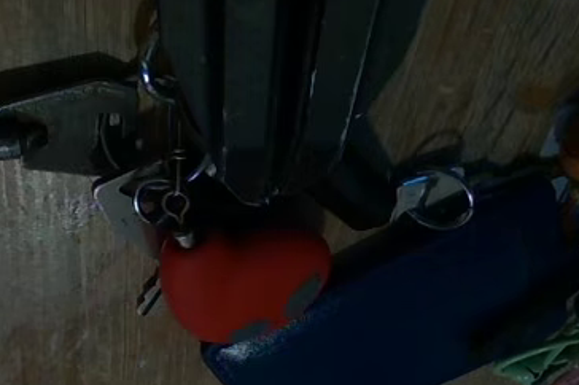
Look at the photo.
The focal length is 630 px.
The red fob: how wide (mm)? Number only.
40
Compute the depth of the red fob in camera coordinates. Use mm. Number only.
145
